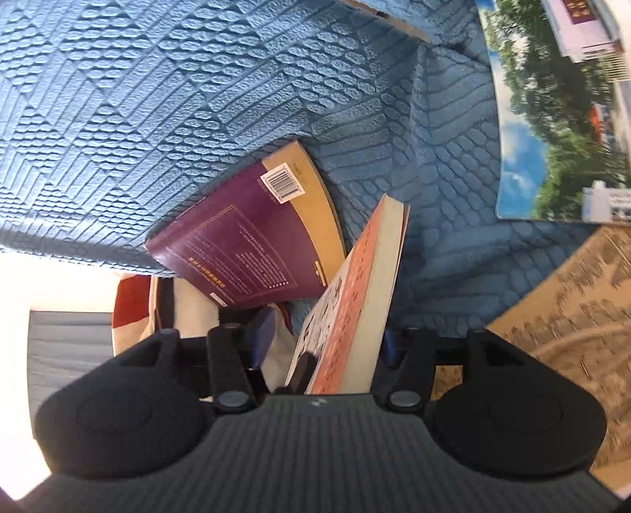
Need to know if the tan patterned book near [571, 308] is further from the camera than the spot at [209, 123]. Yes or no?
No
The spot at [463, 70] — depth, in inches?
5.5 inches
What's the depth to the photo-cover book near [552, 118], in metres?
0.097 metres
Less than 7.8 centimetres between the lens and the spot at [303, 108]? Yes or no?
No
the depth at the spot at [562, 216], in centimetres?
9.9 centimetres
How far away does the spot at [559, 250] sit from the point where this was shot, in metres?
0.100 metres
